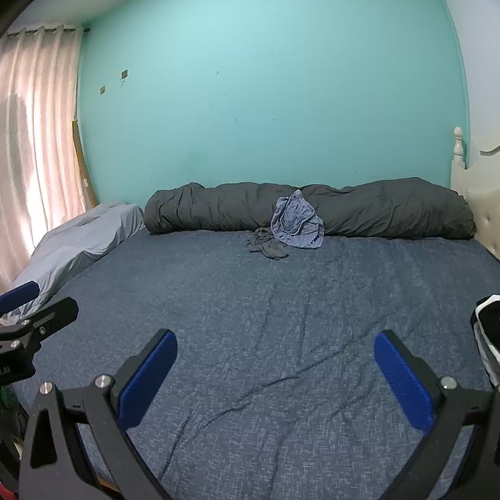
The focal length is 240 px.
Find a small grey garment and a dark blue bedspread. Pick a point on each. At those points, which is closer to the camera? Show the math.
Small grey garment: at (296, 226), depth ≈ 105.5 cm
Dark blue bedspread: at (275, 401), depth ≈ 42.2 cm
Depths: 42.2 < 105.5
Closer: dark blue bedspread
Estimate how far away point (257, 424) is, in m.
0.377
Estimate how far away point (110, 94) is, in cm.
110.8
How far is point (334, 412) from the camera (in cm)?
38.7
